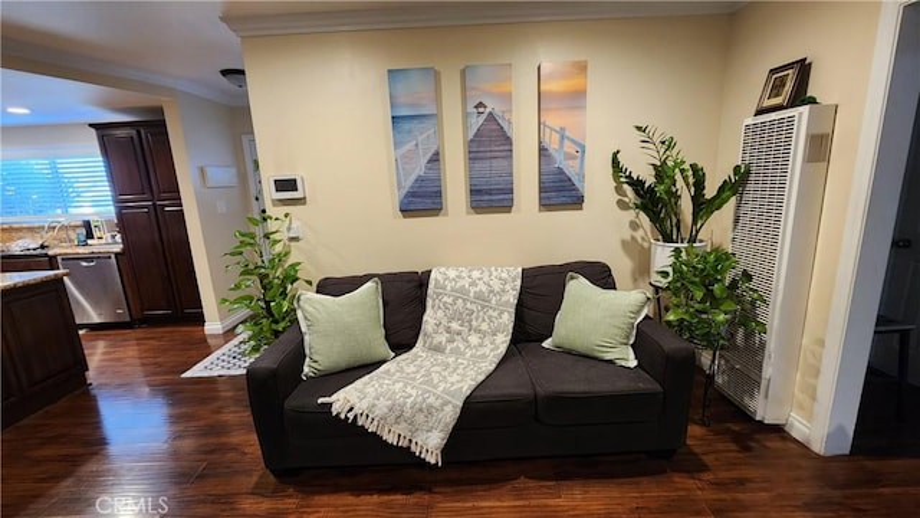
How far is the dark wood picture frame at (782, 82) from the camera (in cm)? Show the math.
Edge pixels: (806, 57), (755, 115)
Physical size: about 40.0 cm
Apparent size = sqrt((806 - 755)^2 + (115 - 57)^2) = 77 px
Focal length: about 380 px
Distance = focal length * physical size / apparent size = 380 * 40.0 / 77 = 197.4 cm
